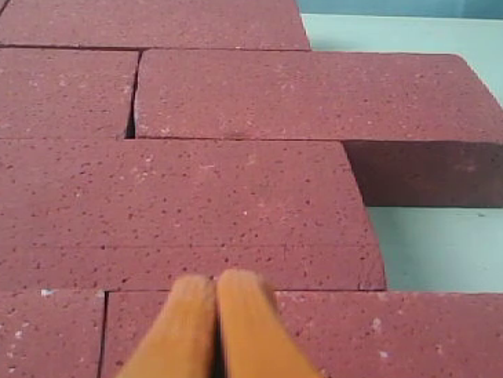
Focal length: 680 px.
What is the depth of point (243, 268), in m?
0.311
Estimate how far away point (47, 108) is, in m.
0.422
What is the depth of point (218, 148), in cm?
38.9
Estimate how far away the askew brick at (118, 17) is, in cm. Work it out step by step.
Physical span: about 23.7 cm
Opposite edges: (2, 15), (301, 22)
Span in the image = sqrt((301 - 2)^2 + (22 - 15)^2) = 299 px
Distance from the camera = focal length * physical span / span in the image = 680 * 23.7 / 299 = 53.9 cm
